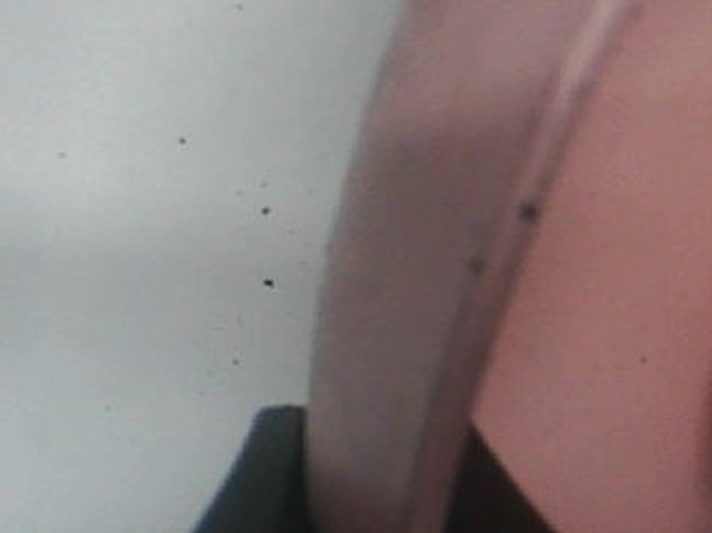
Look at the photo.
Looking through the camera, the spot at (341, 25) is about 204 millimetres away.
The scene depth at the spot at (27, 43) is 178 millimetres.
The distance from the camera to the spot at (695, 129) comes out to 143 millimetres.
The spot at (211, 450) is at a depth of 209 millimetres.
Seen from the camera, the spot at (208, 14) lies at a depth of 192 millimetres.
